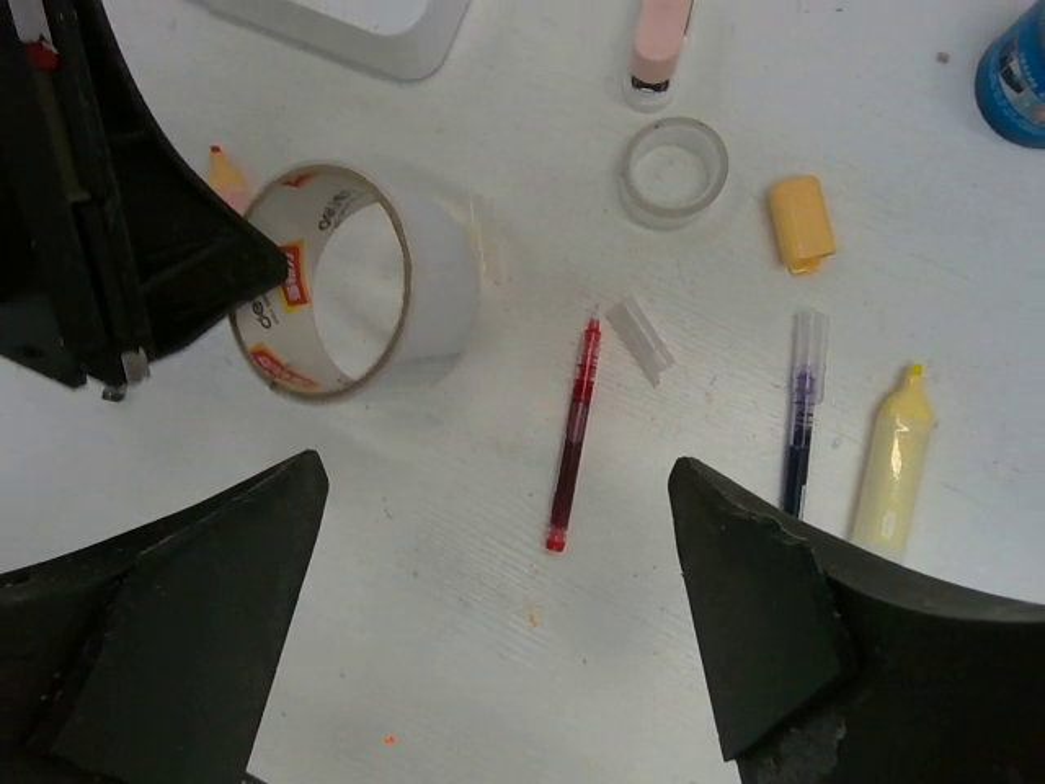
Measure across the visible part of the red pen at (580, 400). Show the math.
True span ≈ 11.7 cm
Edge pixels: (554, 550), (596, 315)
Span in the image = √((596 − 554)² + (550 − 315)²) = 239 px
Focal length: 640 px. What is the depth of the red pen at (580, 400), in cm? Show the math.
Depth = focal length × true span / span in the image = 640 × 11.7 / 239 = 31.3 cm
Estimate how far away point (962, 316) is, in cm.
30.6
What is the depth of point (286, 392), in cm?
22.9
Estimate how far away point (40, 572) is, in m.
0.081
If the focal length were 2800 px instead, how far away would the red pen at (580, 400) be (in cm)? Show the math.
Depth = focal length × true span / span in the image = 2800 × 11.7 / 239 = 137.1 cm
